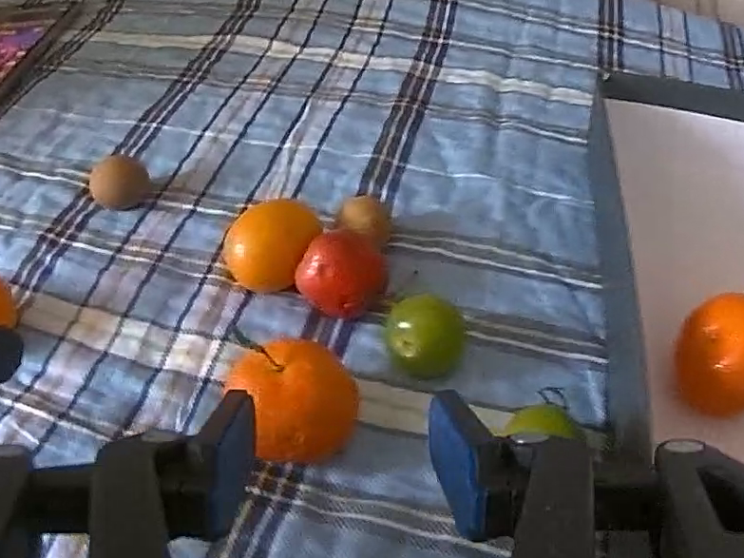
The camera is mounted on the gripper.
- If this image were projected onto a thin screen and watched from behind the screen, would the red fruit seen at (342, 274) appear to the right or left of the orange seen at (734, 352)?
= right
- If the orange seen at (734, 352) had to be moved to sit on the centre marker, should it go right or left?
= left
